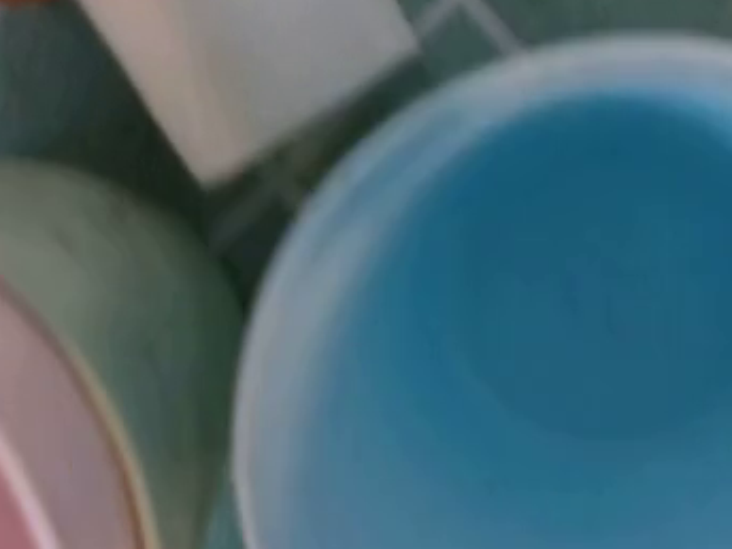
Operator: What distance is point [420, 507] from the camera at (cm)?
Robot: 16.6
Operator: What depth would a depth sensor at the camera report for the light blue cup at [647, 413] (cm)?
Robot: 19.5
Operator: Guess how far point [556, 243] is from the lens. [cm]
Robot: 19.3
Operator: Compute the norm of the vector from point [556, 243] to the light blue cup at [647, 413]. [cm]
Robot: 3.0
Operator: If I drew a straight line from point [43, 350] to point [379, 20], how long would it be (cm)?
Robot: 7.1
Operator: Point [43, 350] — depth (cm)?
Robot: 12.1
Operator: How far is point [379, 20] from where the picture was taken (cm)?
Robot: 17.0
